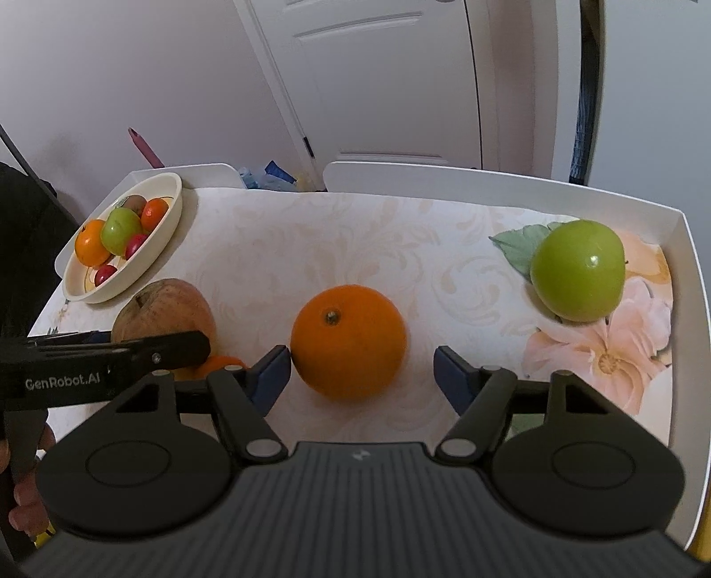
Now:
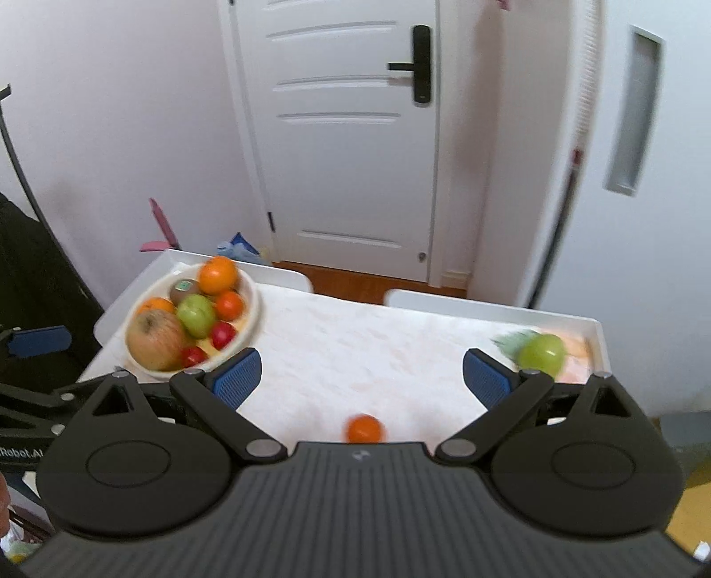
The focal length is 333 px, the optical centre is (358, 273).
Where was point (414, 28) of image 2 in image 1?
out of view
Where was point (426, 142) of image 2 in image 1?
[457, 40]
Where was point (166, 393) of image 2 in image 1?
on the gripper
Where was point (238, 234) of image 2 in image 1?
[271, 162]
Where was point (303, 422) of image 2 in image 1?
hidden
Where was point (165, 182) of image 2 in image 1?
[176, 118]
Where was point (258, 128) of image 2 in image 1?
[276, 52]
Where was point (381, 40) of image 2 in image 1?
out of view
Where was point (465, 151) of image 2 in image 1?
[503, 48]
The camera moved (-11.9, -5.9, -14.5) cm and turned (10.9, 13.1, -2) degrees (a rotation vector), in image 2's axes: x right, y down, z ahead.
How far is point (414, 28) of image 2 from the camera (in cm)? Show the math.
Same point in image 1: out of view, so can't triangulate
Estimated depth: about 81.8 cm
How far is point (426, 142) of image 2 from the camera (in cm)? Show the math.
Same point in image 1: (457, 40)
Lens distortion: too large to triangulate
Estimated depth: about 108.4 cm
